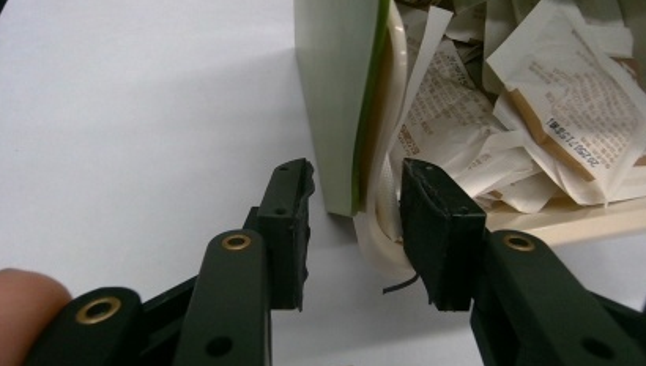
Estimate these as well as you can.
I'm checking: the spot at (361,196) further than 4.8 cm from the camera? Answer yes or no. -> yes
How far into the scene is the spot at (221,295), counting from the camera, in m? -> About 0.059 m from the camera.
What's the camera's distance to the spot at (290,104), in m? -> Estimated at 0.198 m.
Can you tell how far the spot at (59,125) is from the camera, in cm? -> Approximately 18.6 cm.
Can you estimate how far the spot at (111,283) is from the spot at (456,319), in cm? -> About 15.0 cm apart.
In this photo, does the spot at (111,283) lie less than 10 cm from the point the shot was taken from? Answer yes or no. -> no
